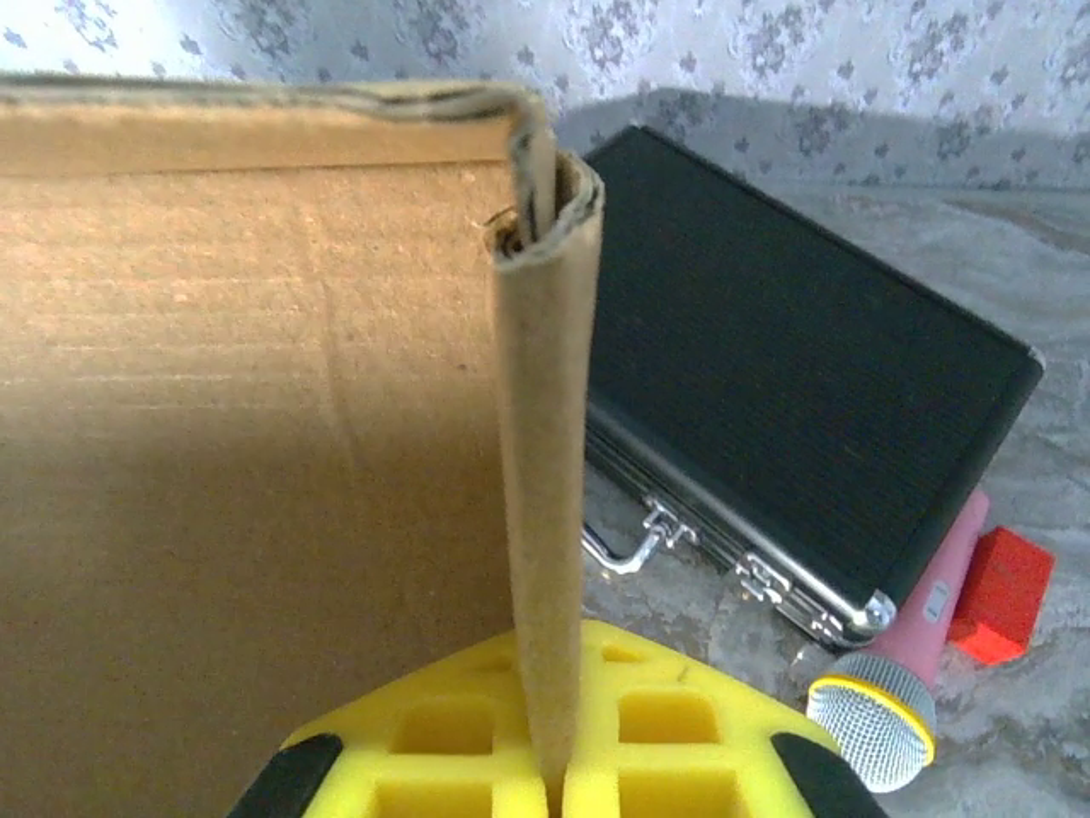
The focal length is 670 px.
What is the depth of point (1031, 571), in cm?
32.9
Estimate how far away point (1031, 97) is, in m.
0.50
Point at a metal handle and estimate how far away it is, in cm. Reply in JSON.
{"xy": [665, 527], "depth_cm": 33.3}
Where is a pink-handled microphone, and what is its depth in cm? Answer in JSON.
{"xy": [872, 699], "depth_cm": 27.7}
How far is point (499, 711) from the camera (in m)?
0.07
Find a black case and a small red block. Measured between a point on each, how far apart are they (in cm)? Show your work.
Black case: at (804, 409), depth ≈ 33.1 cm
Small red block: at (1009, 575), depth ≈ 32.7 cm
Difference across the image ≈ 13.0 cm
Depth difference = 33.1 − 32.7 = 0.4 cm
Total distance = √(difference across the image² + depth difference²) = √(13.0² + 0.4²) = 13.0 cm
